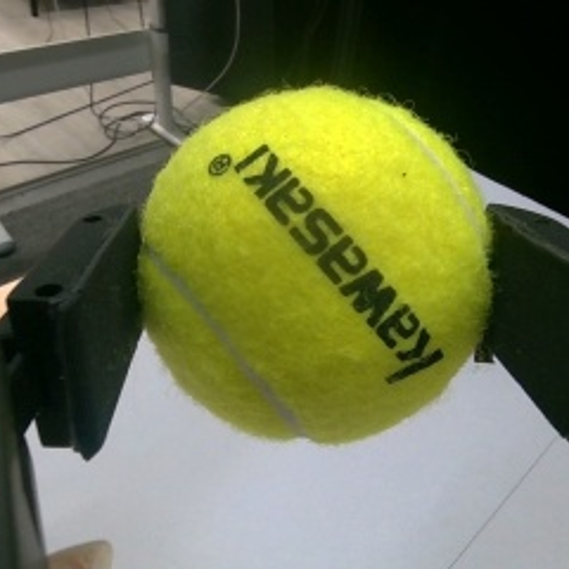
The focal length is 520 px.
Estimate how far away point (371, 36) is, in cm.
147.6
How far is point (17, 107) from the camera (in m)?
2.220
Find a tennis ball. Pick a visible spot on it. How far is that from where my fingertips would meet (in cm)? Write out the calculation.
Where the fingertips would meet: at (299, 262), depth: about 10.8 cm
Tennis ball: at (314, 276), depth: about 8.8 cm
Ahead = object depth - fingertip depth = 8.8 - 10.8 = -2.0 cm
Right of the fingertips: about 0.2 cm
Down from the fingertips: about 0.3 cm
Straight-line distance = sqrt(ahead^2 + right^2 + down^2) = sqrt((-2.0)^2 + 0.2^2 + 0.3^2) = 2.0 cm
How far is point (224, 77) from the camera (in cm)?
198.6
